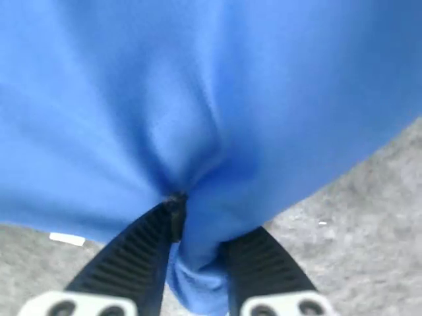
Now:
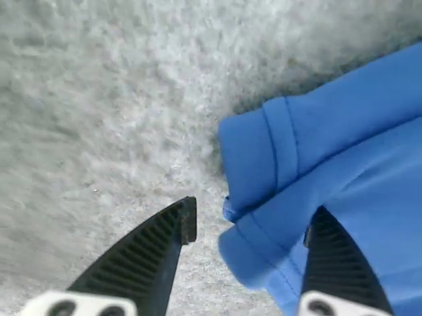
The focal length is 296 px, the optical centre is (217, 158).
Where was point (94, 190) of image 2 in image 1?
hidden
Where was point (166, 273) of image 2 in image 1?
on the gripper
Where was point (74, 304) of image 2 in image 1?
on the gripper
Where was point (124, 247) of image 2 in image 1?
on the gripper
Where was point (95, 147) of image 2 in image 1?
hidden
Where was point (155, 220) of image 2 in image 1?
on the gripper
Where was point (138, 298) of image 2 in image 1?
on the gripper
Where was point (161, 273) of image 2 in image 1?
on the gripper
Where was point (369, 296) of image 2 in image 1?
on the gripper
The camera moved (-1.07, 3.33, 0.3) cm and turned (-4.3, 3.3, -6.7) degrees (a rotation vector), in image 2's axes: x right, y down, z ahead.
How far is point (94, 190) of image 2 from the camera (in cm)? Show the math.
Same point in image 1: hidden, so can't triangulate
Depth by eye ≈ 14.4 cm
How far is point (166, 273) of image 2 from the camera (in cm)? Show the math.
Same point in image 1: it moves with the camera, so can't triangulate
Depth by eye ≈ 9.6 cm
